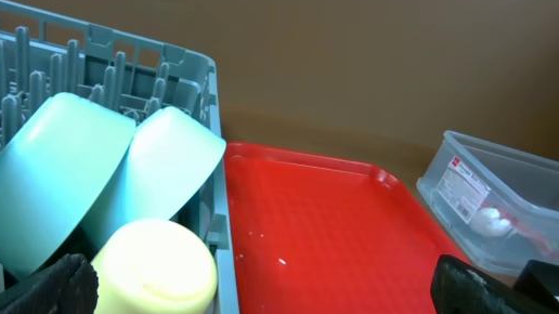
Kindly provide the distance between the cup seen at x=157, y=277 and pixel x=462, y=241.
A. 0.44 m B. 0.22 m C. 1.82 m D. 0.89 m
A.
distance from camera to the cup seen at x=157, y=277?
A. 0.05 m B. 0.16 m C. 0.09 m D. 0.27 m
B.
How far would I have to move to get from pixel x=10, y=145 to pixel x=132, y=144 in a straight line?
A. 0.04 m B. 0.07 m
B.
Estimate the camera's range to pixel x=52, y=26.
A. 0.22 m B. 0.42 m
B.
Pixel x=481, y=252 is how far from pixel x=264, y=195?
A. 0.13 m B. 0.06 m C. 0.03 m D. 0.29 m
D.
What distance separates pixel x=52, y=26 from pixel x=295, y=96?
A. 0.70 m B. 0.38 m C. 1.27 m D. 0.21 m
B.
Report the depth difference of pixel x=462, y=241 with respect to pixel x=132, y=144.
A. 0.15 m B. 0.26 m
B.
